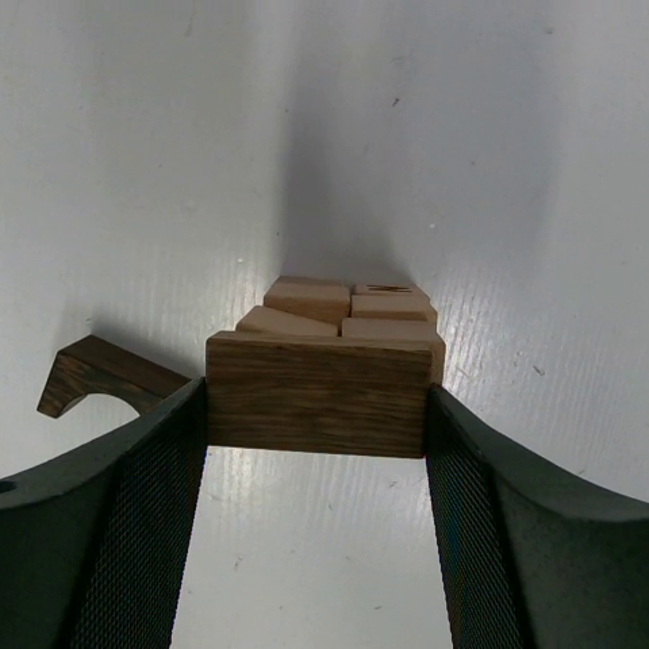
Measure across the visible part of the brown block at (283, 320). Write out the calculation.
Real size ≈ 2.9 cm
Opposite edges: (242, 318), (333, 324)
Size in pixels = sqrt((333 - 242)^2 + (324 - 318)^2) = 91 px
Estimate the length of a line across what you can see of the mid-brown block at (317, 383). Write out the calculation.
Real size ≈ 3.1 cm
Opposite edges: (314, 451), (320, 339)
Size in pixels = sqrt((320 - 314)^2 + (451 - 339)^2) = 112 px
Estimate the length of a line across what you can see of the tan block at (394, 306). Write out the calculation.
Real size ≈ 2.8 cm
Opposite edges: (351, 304), (432, 309)
Size in pixels = sqrt((432 - 351)^2 + (309 - 304)^2) = 81 px
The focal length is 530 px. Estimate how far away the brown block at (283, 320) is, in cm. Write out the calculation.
Depth = focal length * real size / size in pixels = 530 * 2.9 / 91 = 16.9 cm
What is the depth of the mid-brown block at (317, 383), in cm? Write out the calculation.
Depth = focal length * real size / size in pixels = 530 * 3.1 / 112 = 14.7 cm
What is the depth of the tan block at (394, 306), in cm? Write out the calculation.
Depth = focal length * real size / size in pixels = 530 * 2.8 / 81 = 18.3 cm
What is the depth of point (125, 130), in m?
0.22
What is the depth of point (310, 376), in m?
0.14
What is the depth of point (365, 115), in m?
0.22
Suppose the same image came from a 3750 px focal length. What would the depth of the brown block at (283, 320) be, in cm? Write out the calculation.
Depth = focal length * real size / size in pixels = 3750 * 2.9 / 91 = 119.5 cm
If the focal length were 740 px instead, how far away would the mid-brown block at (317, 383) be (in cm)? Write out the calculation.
Depth = focal length * real size / size in pixels = 740 * 3.1 / 112 = 20.5 cm
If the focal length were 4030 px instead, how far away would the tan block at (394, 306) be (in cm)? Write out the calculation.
Depth = focal length * real size / size in pixels = 4030 * 2.8 / 81 = 139.3 cm
